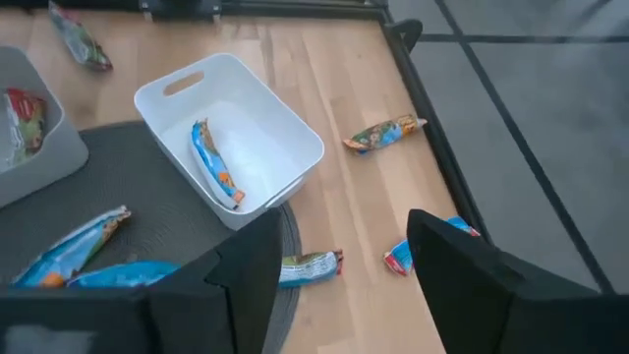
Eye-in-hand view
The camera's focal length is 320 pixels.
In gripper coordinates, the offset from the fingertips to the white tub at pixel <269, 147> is 7 centimetres left, 6 centimetres down and 33 centimetres forward.
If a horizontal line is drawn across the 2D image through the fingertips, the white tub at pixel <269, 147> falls above it.
